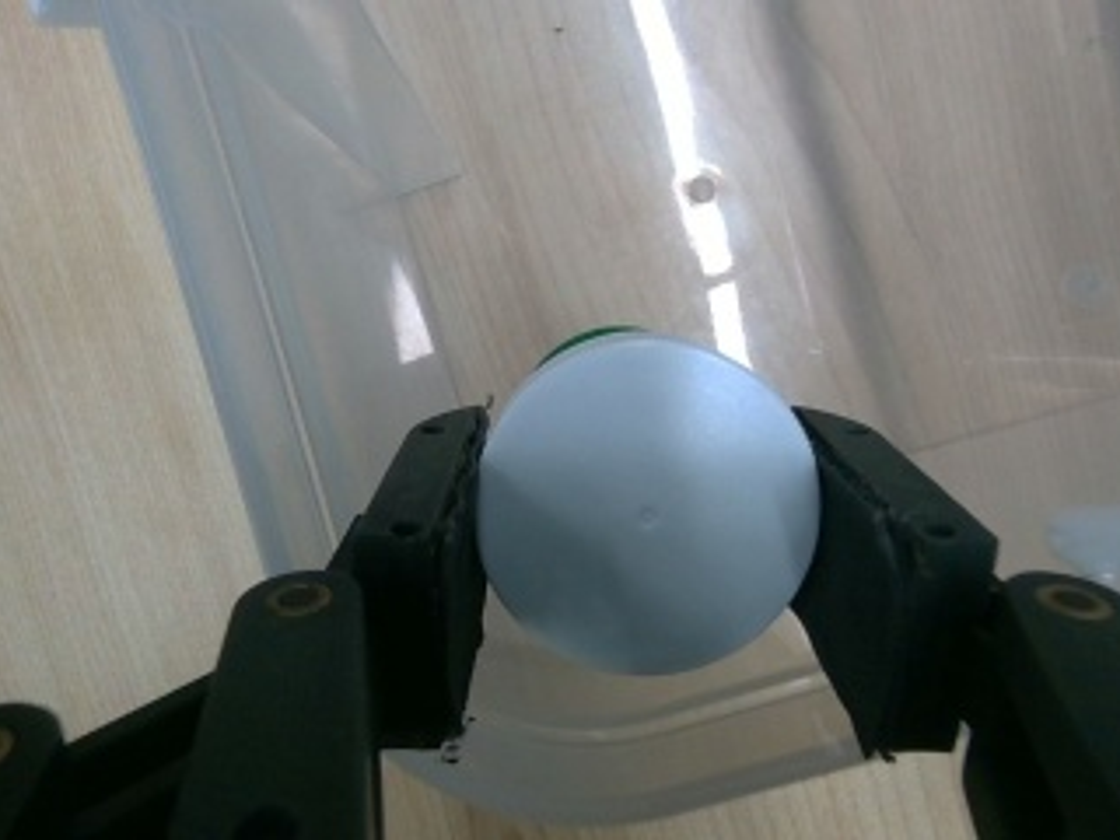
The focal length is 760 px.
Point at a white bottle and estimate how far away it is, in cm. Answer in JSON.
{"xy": [645, 505], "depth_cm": 8.6}
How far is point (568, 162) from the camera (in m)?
0.176
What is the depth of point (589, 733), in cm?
18.7
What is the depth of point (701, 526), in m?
0.087
